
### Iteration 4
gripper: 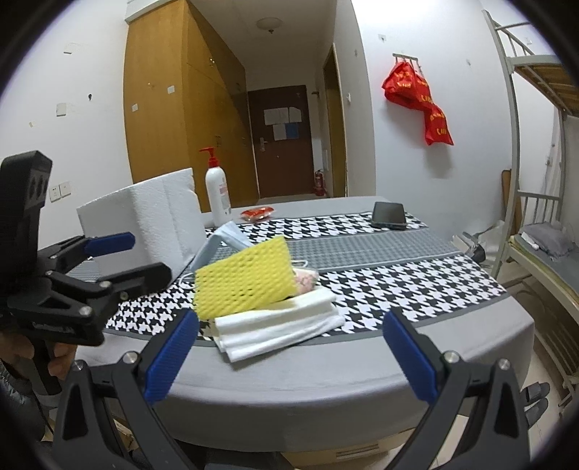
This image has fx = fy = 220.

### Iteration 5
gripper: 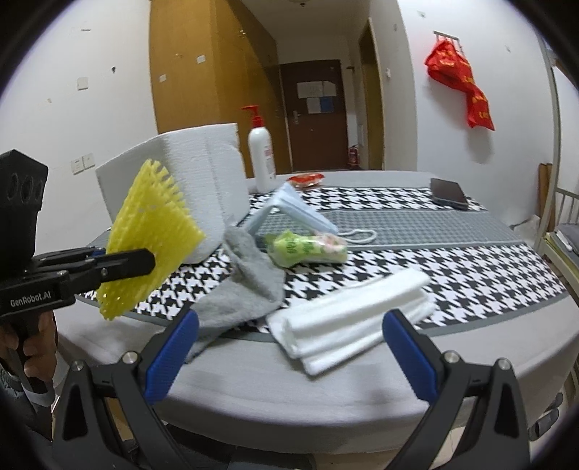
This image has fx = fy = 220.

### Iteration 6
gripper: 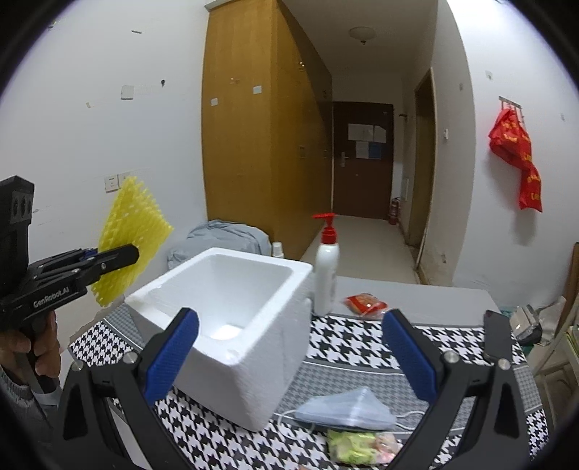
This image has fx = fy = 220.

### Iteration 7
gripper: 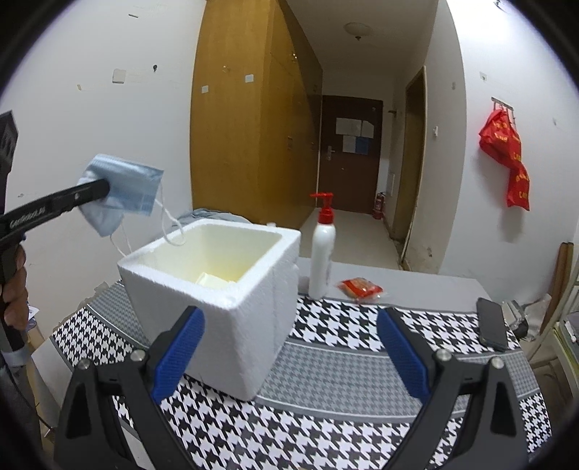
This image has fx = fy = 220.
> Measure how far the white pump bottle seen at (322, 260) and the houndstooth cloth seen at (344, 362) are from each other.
around 18 centimetres
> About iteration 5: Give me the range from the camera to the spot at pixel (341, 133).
around 340 centimetres
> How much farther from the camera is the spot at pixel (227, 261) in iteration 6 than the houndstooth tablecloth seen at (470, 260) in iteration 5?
12 centimetres
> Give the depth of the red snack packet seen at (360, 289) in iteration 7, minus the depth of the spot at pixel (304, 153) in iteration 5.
-327 centimetres
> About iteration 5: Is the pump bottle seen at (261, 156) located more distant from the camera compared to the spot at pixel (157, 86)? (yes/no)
no
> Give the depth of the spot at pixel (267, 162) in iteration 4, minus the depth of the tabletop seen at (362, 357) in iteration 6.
345 centimetres
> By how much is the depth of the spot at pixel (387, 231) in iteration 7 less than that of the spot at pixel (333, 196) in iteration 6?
81 centimetres
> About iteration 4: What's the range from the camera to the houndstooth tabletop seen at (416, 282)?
around 25 centimetres
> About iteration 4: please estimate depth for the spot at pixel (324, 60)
around 207 centimetres
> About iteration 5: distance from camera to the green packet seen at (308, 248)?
around 21 centimetres
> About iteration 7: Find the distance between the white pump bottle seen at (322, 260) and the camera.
around 38 centimetres
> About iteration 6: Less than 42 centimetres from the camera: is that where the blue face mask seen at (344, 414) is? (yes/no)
yes
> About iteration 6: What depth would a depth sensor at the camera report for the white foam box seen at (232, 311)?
around 35 centimetres
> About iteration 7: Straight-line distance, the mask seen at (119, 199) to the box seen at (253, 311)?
around 17 centimetres
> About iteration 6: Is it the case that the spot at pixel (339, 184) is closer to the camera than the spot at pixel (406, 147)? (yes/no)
no
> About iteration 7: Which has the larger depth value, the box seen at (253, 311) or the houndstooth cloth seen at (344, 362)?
the houndstooth cloth
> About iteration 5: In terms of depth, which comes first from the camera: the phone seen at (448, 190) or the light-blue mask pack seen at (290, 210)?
the light-blue mask pack
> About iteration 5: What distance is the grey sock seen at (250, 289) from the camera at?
around 21 centimetres
